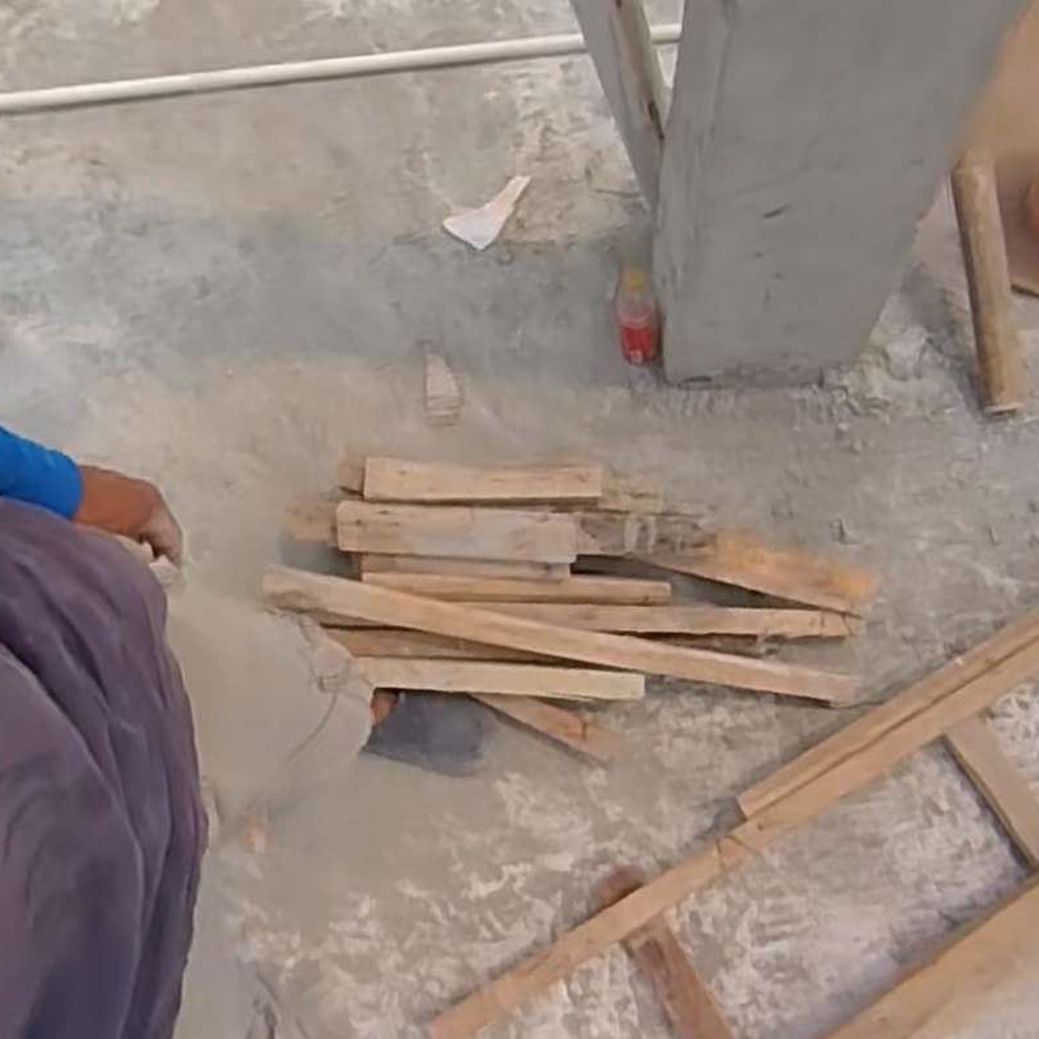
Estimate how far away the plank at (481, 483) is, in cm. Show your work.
Endpoints: (363, 478), (603, 489)
Physical span ≈ 30.9 cm
Span in the image = √((603 − 363)² + (489 − 478)²) = 240 px
Focal length ≈ 990 px
Depth = focal length × physical span / span in the image = 990 × 30.9 / 240 = 127.5 cm
